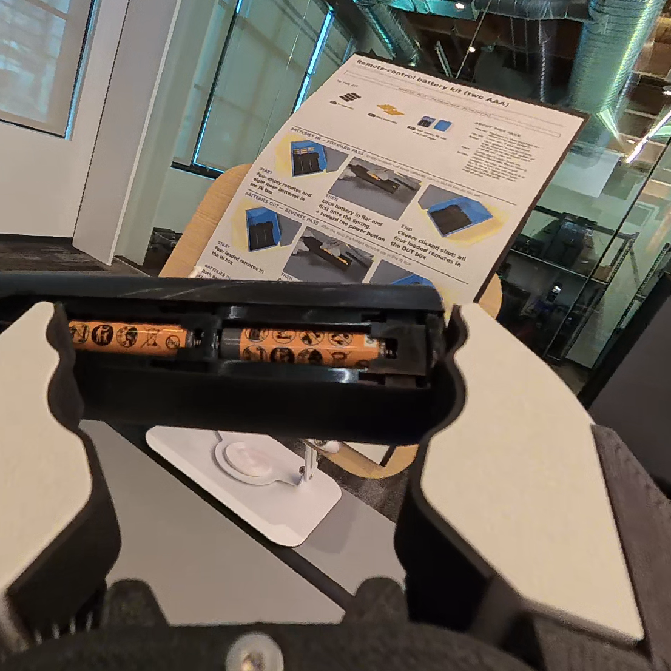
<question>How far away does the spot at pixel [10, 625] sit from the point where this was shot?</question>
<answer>It's 5.6 cm away.</answer>
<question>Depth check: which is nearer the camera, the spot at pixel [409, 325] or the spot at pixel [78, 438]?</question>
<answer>The spot at pixel [78, 438] is closer to the camera.</answer>
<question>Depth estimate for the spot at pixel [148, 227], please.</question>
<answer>Depth: 364.9 cm.</answer>
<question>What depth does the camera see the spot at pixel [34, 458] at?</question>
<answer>It's 7.2 cm away.</answer>
